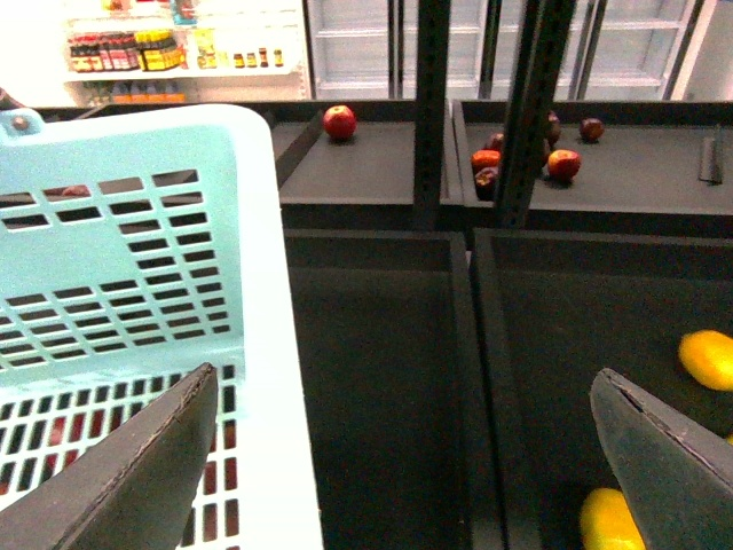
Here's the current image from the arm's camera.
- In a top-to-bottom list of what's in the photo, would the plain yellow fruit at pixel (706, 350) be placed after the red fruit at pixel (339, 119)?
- Yes.
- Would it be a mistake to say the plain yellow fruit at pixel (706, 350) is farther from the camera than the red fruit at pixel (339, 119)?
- Yes.
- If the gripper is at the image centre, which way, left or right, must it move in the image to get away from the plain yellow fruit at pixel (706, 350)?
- Left.
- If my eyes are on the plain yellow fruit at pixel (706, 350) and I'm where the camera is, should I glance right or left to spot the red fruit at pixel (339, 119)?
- Left.
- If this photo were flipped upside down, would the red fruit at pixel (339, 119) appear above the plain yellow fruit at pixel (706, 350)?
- No.
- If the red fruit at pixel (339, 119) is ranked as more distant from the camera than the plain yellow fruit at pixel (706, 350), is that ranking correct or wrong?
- Correct.
